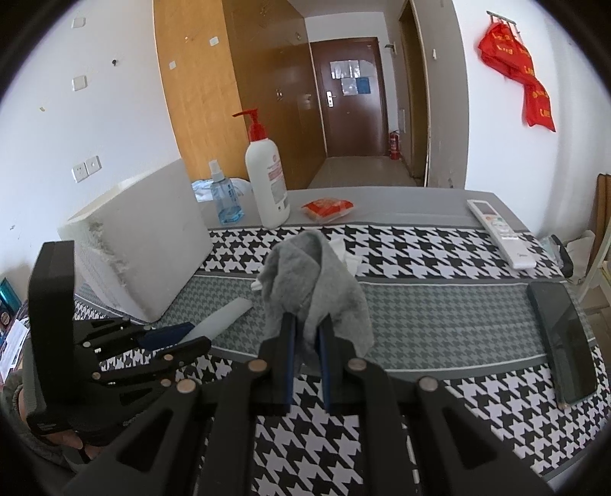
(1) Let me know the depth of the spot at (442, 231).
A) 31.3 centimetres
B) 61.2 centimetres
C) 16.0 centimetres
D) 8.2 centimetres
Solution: A) 31.3 centimetres
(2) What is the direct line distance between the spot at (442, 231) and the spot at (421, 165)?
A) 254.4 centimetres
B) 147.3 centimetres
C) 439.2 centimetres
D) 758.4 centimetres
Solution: A) 254.4 centimetres
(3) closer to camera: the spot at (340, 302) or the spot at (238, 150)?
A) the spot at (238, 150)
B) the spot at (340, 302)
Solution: B) the spot at (340, 302)
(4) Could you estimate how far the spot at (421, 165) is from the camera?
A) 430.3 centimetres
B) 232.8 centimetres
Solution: B) 232.8 centimetres
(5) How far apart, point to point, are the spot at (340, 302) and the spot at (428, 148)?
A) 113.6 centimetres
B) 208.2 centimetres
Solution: B) 208.2 centimetres
